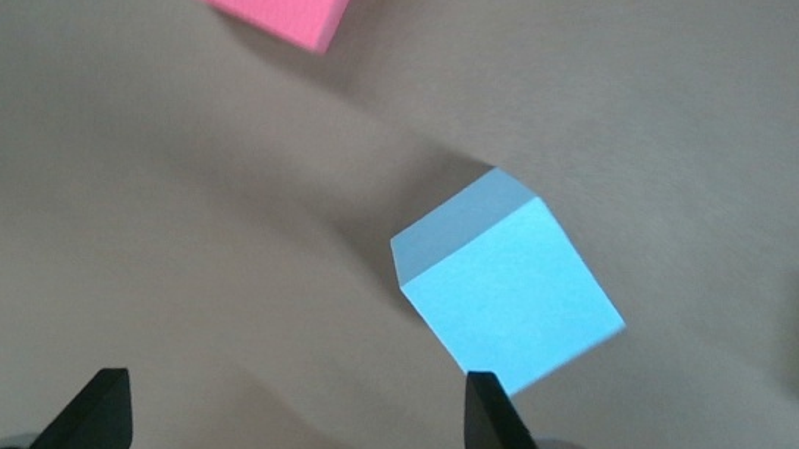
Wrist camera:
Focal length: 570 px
Operator: To get farther from the light blue block @ [494, 276], which way should the gripper slide sideways in the camera's view, left or right?
1) left
2) right
Robot: 1
Operator: Would a rightward sideways sweep of the gripper, in the camera's view, be the direction that could clip the light blue block @ [494, 276]?
1) no
2) yes
Robot: 2
